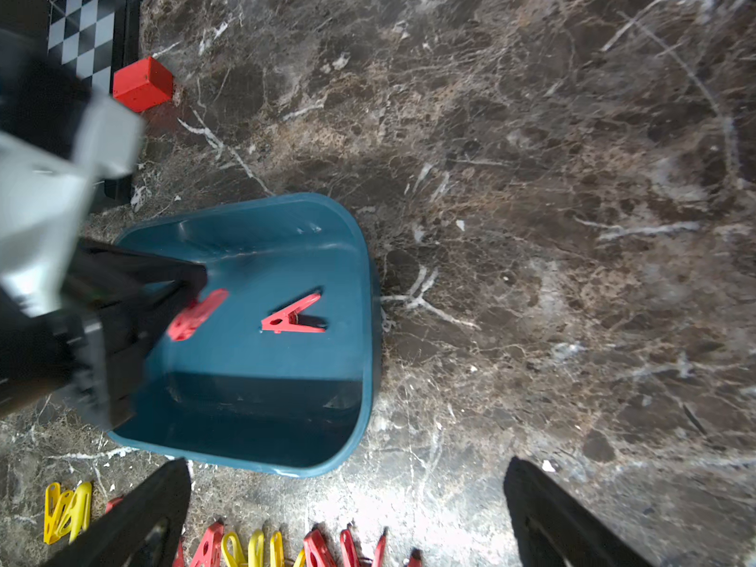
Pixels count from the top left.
The camera sees the small red block at a depth of 34 centimetres.
To aim directly at the small red block, the end effector must shift, in its own camera frame, up.
Compared with the fingertips, the small red block sits off to the side by 22 centimetres left.
